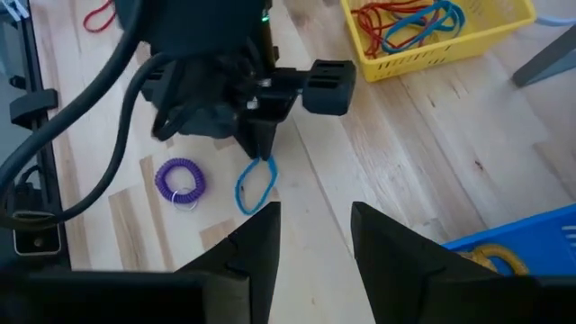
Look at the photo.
> What depth would a depth sensor at the camera report for the point at (x=246, y=282) in centimeters?
5.6 cm.
> Estimate the real-world distance between the point at (x=480, y=144) and the point at (x=246, y=282). Measure in centimeters.
30.3 cm.
> What's the depth to the point at (x=37, y=265) in centimeters?
28.0 cm.
> Length of the straight line joining the point at (x=37, y=265) and the point at (x=396, y=83) in centimeters?
40.3 cm.
> Give the depth of the point at (x=396, y=83) relative to the camera. Measure in centimeters.
31.0 cm.
> Give an estimate of the distance between the point at (x=471, y=178) and the point at (x=302, y=110). Measure in centimeters.
17.9 cm.
